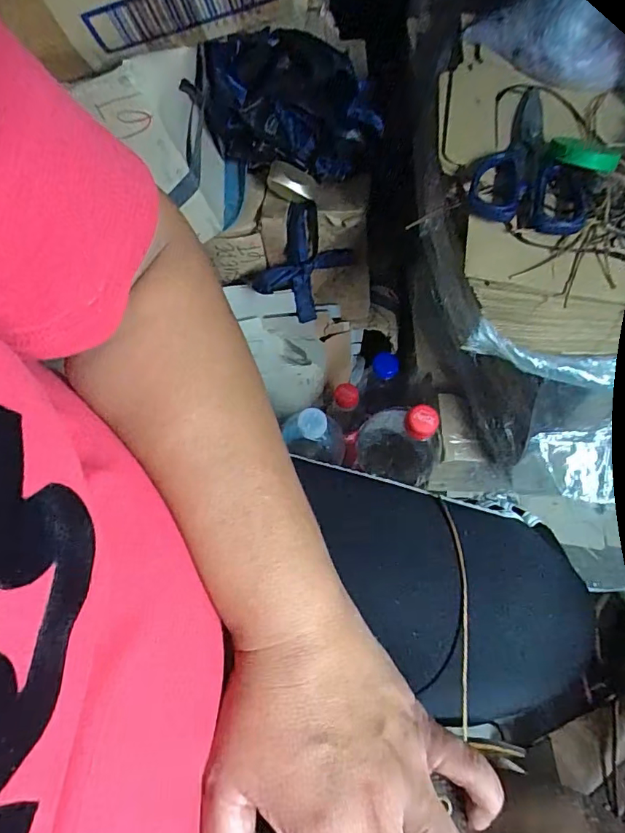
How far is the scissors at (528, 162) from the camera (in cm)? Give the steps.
Edges: (535, 87), (535, 231)
True size parallel to the image plane ≈ 11.3 cm
Size in pixels = 231 − 87 = 144 px
Focal length ≈ 510 px
Depth = focal length × true size / size in pixels = 510 × 11.3 / 144 = 40.0 cm
